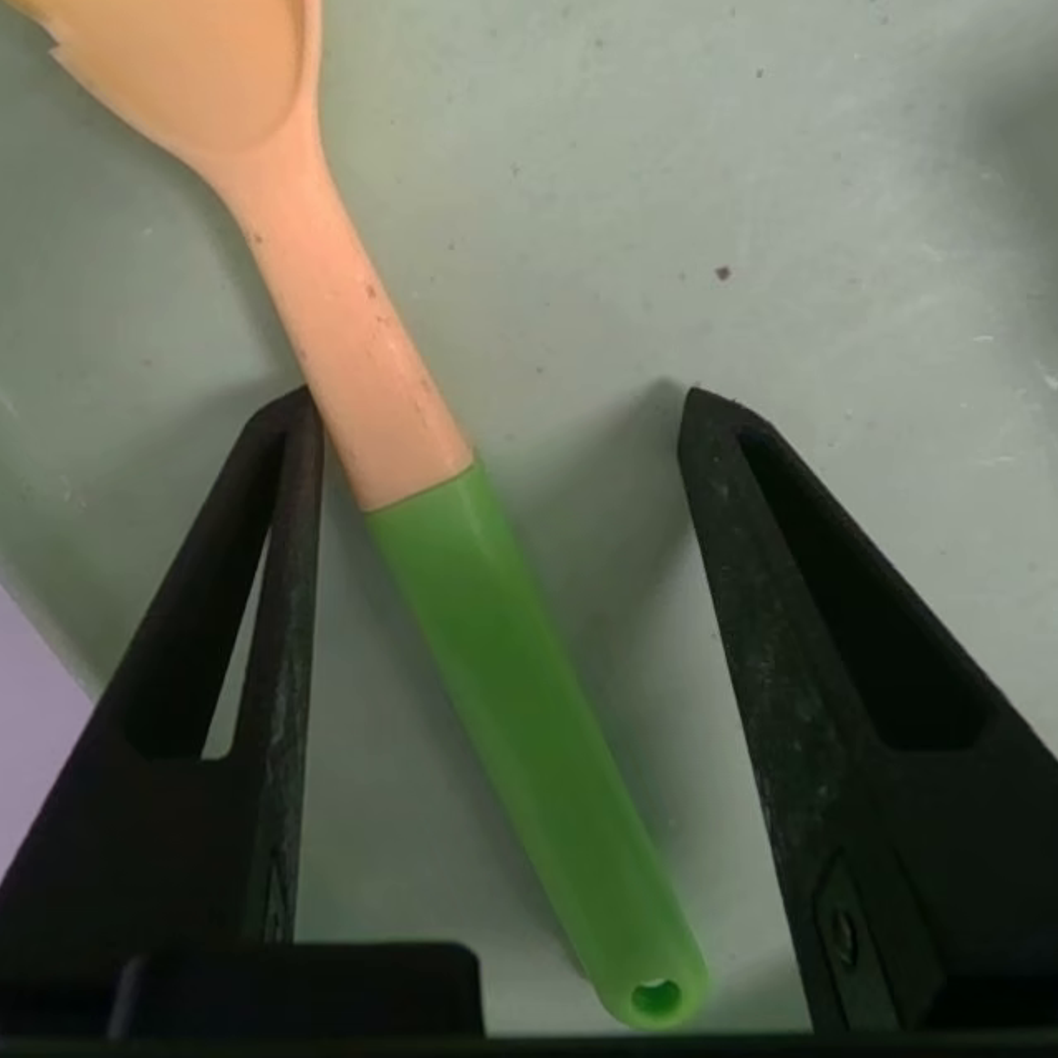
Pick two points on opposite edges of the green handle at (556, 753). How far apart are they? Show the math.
Physical size ≈ 1.4 cm
Endpoints: (492, 784), (599, 733)
Apparent size = √((599 − 492)² + (784 − 733)²) = 119 px
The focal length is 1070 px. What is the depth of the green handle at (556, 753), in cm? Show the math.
Depth = focal length × physical size / apparent size = 1070 × 1.4 / 119 = 12.6 cm
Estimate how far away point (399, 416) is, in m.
0.117
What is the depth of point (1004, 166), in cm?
11.4
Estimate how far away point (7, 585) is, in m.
0.126
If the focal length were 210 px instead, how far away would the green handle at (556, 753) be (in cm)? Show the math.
Depth = focal length × physical size / apparent size = 210 × 1.4 / 119 = 2.5 cm
